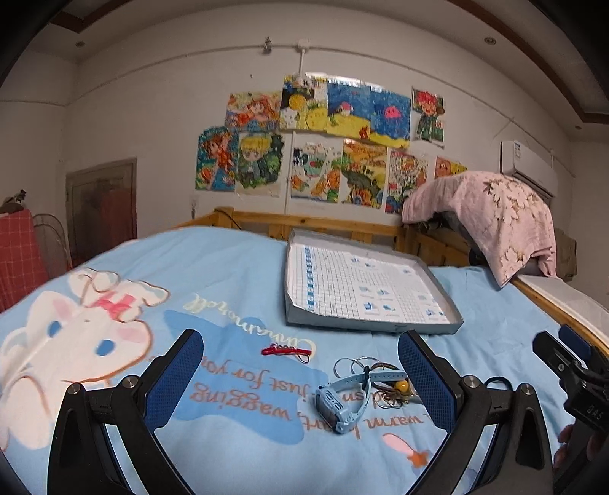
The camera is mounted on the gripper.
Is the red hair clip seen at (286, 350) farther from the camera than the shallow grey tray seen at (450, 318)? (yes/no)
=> No
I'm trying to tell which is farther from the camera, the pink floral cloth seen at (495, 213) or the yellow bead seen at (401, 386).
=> The pink floral cloth lies farther out.
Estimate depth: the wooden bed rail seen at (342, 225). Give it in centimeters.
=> It's about 126.1 centimeters away.
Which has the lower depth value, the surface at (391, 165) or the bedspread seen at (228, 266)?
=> the bedspread seen at (228, 266)
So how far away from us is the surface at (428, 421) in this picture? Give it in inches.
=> Roughly 7.6 inches from the viewpoint.
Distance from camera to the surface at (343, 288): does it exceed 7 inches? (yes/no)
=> Yes
